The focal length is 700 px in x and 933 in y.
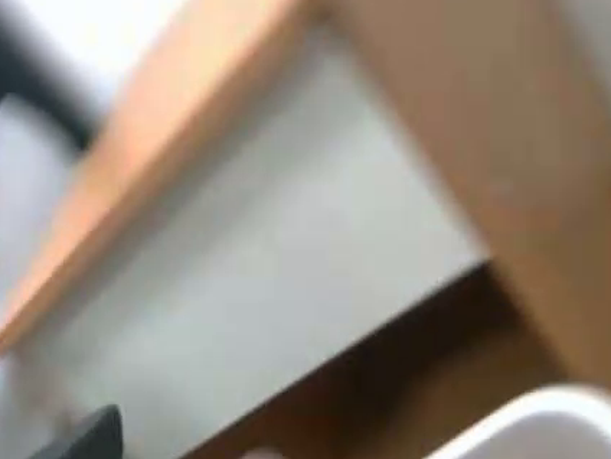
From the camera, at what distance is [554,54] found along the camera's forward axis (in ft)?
1.886

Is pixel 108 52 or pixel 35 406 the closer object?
pixel 35 406

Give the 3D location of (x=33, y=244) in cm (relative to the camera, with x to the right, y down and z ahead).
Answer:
(-26.6, 1.3, 71.7)

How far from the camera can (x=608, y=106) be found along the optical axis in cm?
65.2

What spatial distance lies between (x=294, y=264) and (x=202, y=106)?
107 millimetres

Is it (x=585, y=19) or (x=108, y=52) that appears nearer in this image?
(x=585, y=19)

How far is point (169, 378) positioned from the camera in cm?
54.1

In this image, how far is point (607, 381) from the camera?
1.448ft

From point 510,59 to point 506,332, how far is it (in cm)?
25.4

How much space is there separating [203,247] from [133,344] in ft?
0.349

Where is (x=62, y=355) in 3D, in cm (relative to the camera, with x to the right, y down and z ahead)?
(-18.8, 7.4, 55.8)

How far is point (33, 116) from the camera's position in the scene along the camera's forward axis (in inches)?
32.05

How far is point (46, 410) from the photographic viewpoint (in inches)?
25.29

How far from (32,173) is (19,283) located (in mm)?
163

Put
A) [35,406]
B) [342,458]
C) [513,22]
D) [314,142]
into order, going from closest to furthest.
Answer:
[314,142] < [513,22] < [35,406] < [342,458]

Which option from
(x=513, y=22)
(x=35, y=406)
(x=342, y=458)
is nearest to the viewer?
(x=513, y=22)

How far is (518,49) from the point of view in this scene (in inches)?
20.23

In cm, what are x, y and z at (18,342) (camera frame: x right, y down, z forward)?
(-22.0, 6.6, 55.4)

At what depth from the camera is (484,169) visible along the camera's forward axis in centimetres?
40.4

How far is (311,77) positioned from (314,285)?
11.6 cm

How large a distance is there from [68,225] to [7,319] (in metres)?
0.070

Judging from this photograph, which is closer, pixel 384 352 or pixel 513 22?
pixel 513 22

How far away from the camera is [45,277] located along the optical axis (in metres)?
0.500
